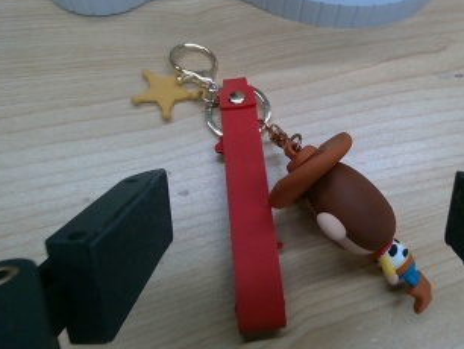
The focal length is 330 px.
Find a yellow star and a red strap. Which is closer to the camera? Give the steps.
Yellow star: pixel (163, 91), depth ≈ 15.4 cm
Red strap: pixel (249, 213), depth ≈ 12.3 cm
Depths: 12.3 < 15.4
Answer: red strap
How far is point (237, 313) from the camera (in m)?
0.108
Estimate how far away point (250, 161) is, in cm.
13.4
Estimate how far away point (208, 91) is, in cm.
15.6
